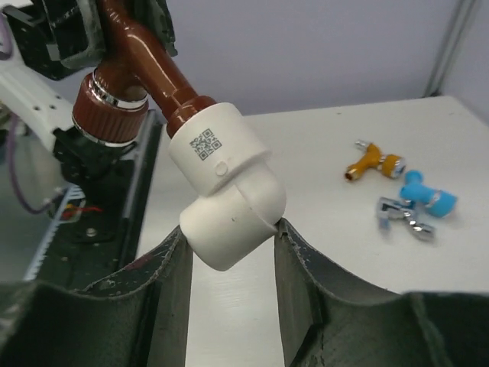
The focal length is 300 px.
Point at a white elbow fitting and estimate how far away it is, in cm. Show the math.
Location: (238, 208)
Endpoints: (180, 215), (268, 149)
Size in pixels = √((268 - 180)² + (215 - 149)²) = 110 px
Physical size ≈ 5.0 cm
Distance = focal length · physical size / size in pixels = 300 · 5.0 / 110 = 13.6 cm
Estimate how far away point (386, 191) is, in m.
0.508
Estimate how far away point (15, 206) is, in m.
0.539
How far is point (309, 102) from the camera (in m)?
0.786
